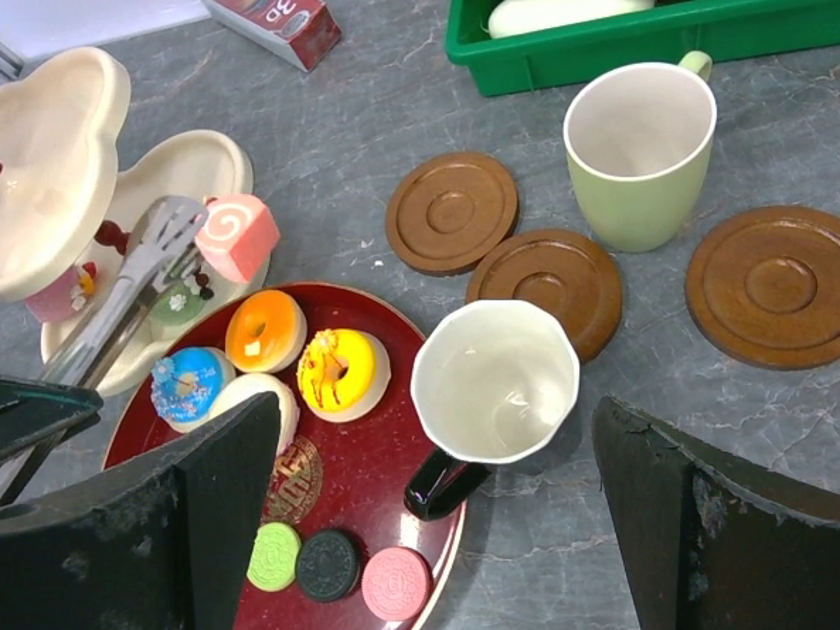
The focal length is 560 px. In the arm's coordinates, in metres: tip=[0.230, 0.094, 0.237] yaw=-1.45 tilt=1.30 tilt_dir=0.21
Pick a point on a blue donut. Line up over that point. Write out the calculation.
Blue donut: at (190, 378)
Going straight down, the gripper lands at: (551, 504)
Offset right in the image ≈ -0.265 m
Offset up in the image ≈ 0.105 m
Image right, in the arm's axes = (cos(yaw), sin(yaw)) = (cos(-1.45), sin(-1.45)) = (0.121, -0.993)
Image up, in the arm's axes = (-sin(yaw), cos(yaw)) = (0.993, 0.121)
Move = offset right × image right + offset up × image up = -0.265 × (0.121, -0.993) + 0.105 × (0.993, 0.121) = (0.072, 0.276) m
New position = tip + move = (0.230, 0.094) + (0.072, 0.276) = (0.302, 0.370) m
Length of the move = √(0.072² + 0.276²) = 0.285 m
Lined up before the move (within 0.02 m)? 0.285 ≥ 0.02, so no
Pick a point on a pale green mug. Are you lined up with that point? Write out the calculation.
Pale green mug: at (639, 123)
Going straight down, the gripper lands at: (551, 504)
Offset right in the image ≈ 0.087 m
Offset up in the image ≈ 0.223 m
Image right, in the arm's axes = (cos(yaw), sin(yaw)) = (cos(-1.45), sin(-1.45)) = (0.121, -0.993)
Image up, in the arm's axes = (-sin(yaw), cos(yaw)) = (0.993, 0.121)
Move = offset right × image right + offset up × image up = 0.087 × (0.121, -0.993) + 0.223 × (0.993, 0.121) = (0.232, -0.059) m
New position = tip + move = (0.230, 0.094) + (0.232, -0.059) = (0.462, 0.035) m
Length of the move = √(0.232² + (-0.059)²) = 0.239 m
Lined up (within 0.02 m)? 0.239 ≥ 0.02, so no
